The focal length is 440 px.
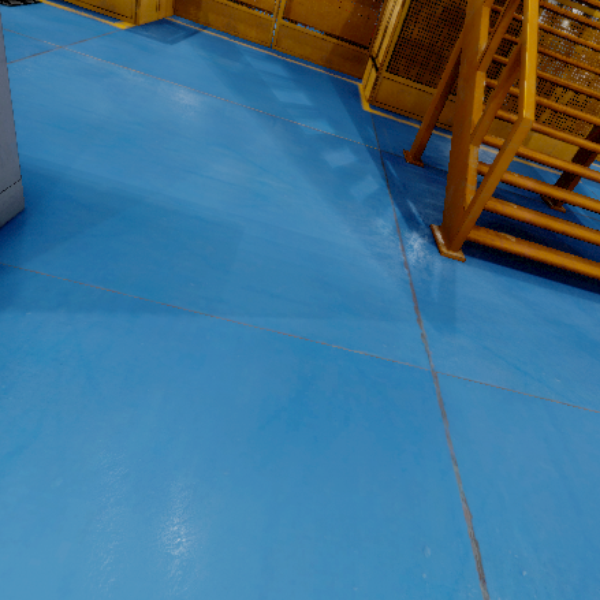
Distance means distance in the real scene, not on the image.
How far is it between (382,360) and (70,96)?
3.90m

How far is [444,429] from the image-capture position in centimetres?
223

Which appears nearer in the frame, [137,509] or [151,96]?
[137,509]

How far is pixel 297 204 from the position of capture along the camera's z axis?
3814 millimetres

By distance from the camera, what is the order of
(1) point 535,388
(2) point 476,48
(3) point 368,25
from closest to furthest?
(1) point 535,388 → (2) point 476,48 → (3) point 368,25

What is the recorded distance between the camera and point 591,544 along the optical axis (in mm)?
1919

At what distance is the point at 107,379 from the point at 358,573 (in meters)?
1.29

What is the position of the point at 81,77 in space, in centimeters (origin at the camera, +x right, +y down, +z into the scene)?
(-229, -234, 474)

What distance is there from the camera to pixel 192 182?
3587 millimetres

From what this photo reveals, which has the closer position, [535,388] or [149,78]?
[535,388]

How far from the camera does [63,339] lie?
6.67 ft

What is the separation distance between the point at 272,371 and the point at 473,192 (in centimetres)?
266

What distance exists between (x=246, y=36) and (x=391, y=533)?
32.0ft

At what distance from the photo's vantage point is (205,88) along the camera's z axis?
18.7 ft

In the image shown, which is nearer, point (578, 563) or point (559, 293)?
point (578, 563)

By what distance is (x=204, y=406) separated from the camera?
76.8 inches

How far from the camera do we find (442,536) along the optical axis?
1.76 m

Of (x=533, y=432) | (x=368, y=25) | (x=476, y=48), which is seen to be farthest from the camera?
(x=368, y=25)

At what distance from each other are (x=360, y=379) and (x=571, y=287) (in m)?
2.88

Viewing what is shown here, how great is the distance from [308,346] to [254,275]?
66 cm

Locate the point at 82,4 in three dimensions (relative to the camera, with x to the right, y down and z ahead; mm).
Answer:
(-3446, -4684, 7203)

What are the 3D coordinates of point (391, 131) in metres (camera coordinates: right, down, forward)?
(1.39, -2.54, 6.66)

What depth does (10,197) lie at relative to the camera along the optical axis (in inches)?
99.7
